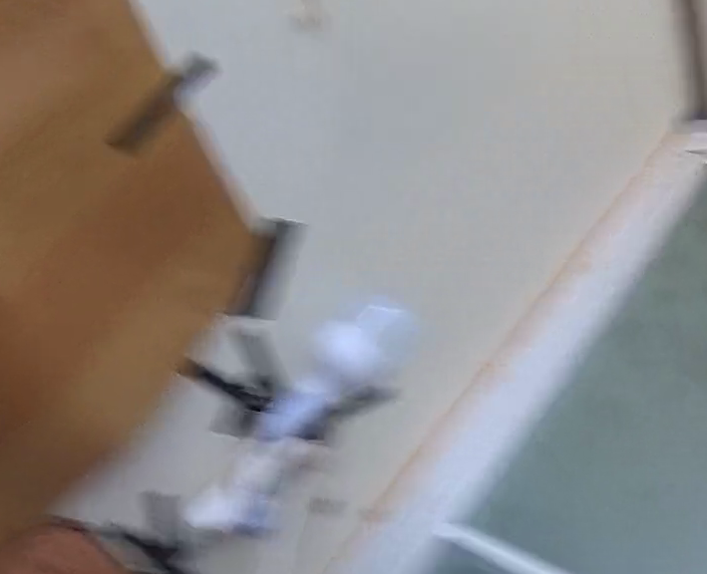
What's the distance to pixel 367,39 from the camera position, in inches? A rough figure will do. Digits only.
33
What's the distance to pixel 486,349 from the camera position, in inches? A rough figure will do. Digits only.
44
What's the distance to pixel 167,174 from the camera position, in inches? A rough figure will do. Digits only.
26
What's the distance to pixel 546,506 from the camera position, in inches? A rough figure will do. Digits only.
37
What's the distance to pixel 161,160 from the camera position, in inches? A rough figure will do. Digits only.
26
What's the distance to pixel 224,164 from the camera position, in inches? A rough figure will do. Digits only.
29
